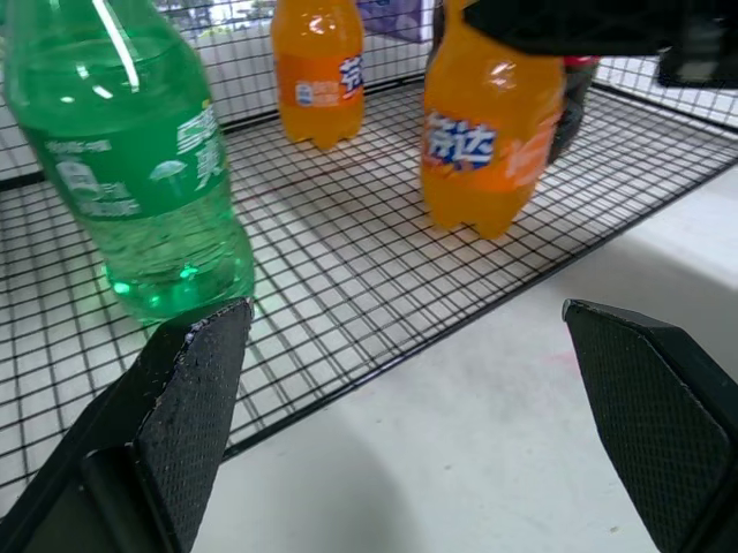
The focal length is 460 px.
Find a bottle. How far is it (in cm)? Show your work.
Pixel: (108, 95)
Edge pixels: (45, 171), (216, 123)
Size in pixels = √((216 − 45)² + (171 − 123)²) = 178 px
True size ≈ 5.7 cm
Depth = focal length × true size ÷ size in pixels = 460 × 5.7 ÷ 178 = 14.7 cm
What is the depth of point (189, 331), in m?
0.07
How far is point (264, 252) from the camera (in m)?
0.25
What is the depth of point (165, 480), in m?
0.06
